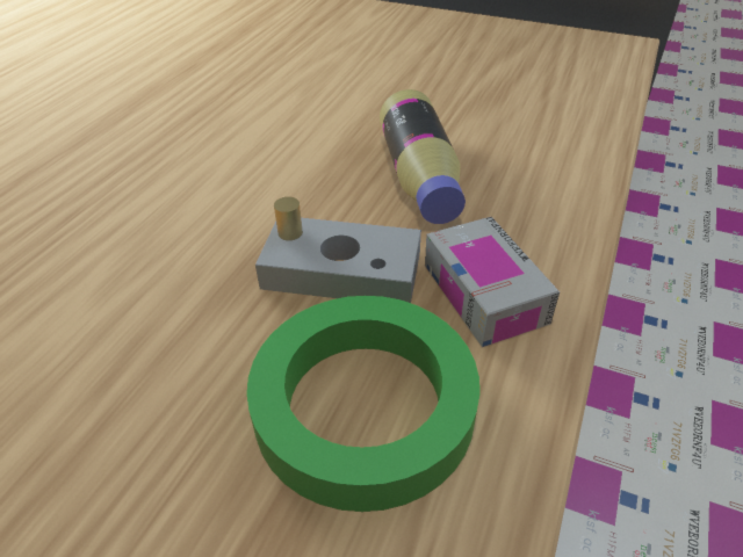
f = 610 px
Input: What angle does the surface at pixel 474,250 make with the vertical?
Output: Around 90°
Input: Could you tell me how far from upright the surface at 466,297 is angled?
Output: Around 1°
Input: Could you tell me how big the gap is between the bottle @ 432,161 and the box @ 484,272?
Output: Around 24 mm
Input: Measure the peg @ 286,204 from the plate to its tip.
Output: Around 22 mm
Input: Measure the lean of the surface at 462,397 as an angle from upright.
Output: Around 90°
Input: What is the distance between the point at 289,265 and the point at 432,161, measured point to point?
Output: Around 121 mm
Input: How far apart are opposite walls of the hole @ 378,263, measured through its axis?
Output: Around 9 mm
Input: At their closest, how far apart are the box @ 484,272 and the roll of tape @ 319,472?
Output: Around 19 mm
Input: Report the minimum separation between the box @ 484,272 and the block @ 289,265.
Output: Around 4 mm
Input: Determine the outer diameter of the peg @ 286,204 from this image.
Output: Around 15 mm
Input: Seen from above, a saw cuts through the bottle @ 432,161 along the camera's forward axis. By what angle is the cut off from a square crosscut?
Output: Around 81°
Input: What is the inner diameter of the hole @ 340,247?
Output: Around 24 mm
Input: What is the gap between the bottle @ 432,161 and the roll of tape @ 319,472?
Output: Around 87 mm
